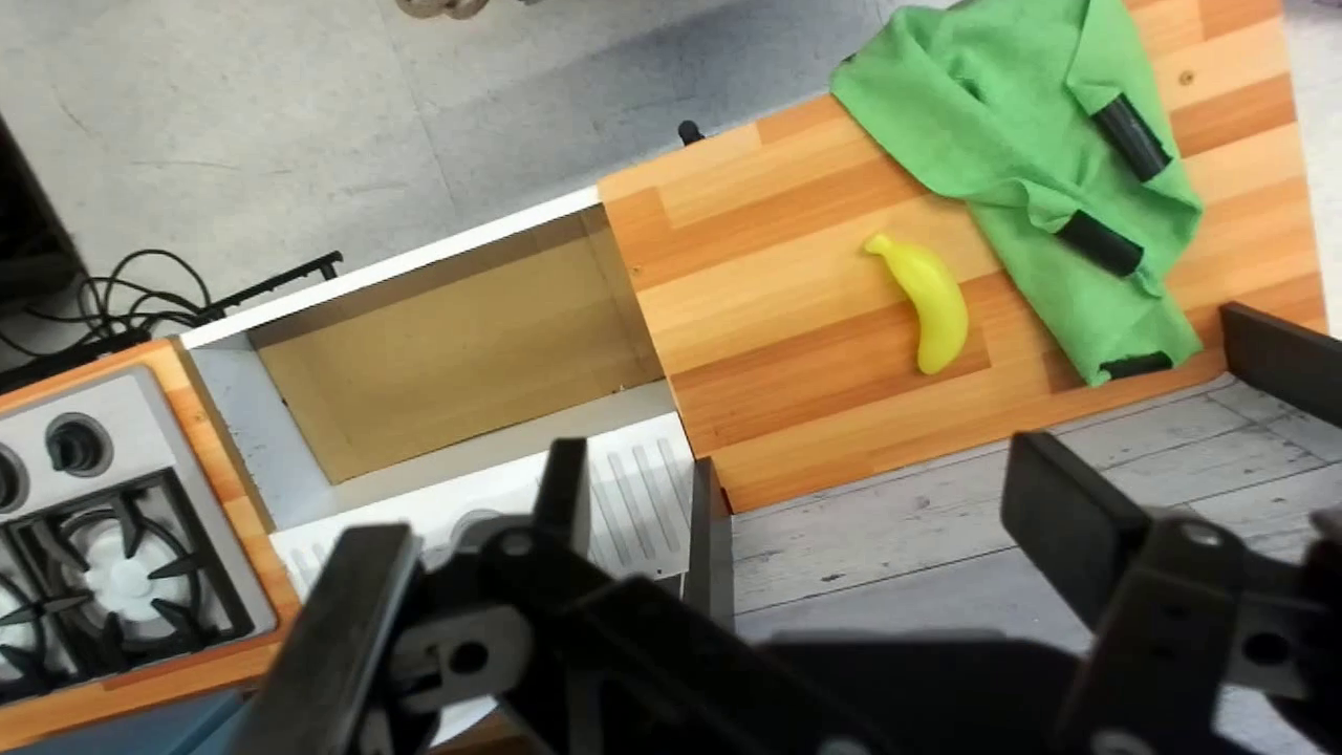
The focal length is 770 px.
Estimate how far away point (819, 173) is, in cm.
46.2
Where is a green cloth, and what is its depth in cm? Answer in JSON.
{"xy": [1018, 148], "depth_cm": 42.7}
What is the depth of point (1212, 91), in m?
0.435
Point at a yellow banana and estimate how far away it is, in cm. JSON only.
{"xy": [935, 310], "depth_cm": 46.2}
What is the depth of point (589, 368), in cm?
62.5
